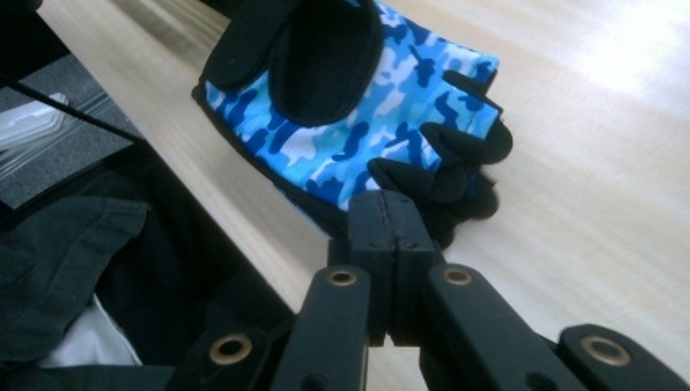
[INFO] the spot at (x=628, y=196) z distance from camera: 155 mm
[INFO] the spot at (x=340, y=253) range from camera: 82 mm
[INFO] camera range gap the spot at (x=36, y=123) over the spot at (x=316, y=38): 1019 mm
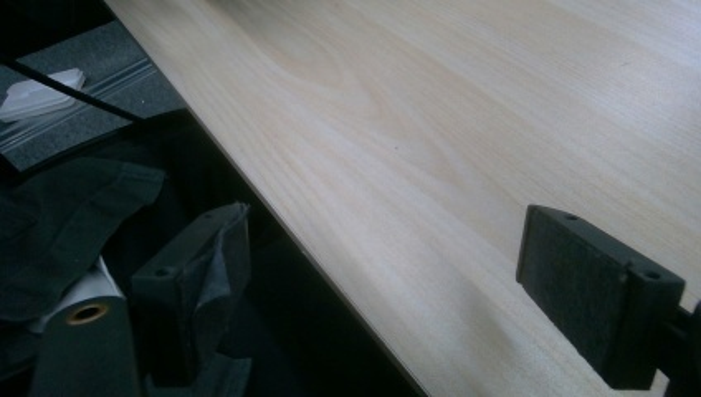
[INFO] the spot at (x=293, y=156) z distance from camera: 158 mm
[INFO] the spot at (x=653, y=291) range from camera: 62 mm
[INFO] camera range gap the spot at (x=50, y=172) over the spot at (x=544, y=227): 196 mm
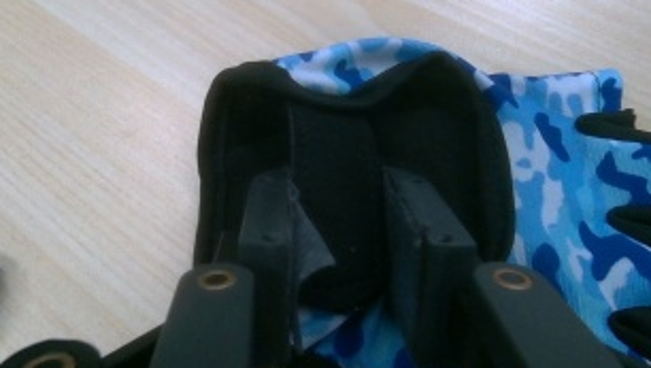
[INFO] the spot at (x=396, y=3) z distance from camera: 150 mm
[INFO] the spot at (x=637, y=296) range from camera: 107 mm
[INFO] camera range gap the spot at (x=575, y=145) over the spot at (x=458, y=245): 49 mm
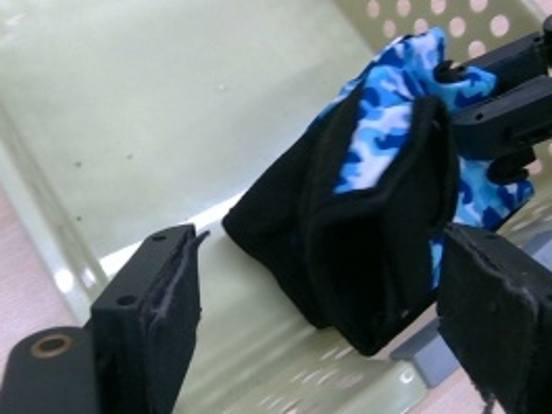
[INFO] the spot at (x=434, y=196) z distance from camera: 155 mm
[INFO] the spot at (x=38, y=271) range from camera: 186 mm
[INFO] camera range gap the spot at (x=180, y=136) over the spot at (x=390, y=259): 83 mm
